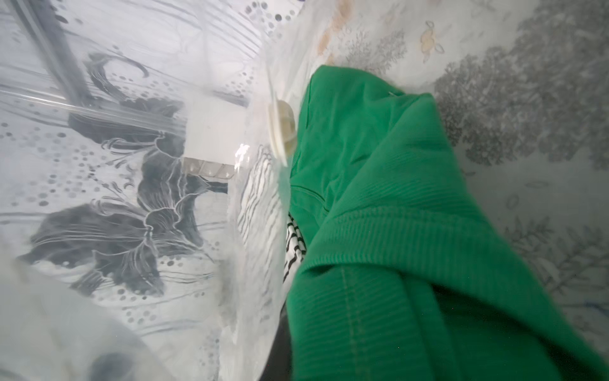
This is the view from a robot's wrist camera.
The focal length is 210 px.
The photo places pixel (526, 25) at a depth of 116 millimetres.
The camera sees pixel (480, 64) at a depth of 132 millimetres.
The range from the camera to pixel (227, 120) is 581 millimetres.
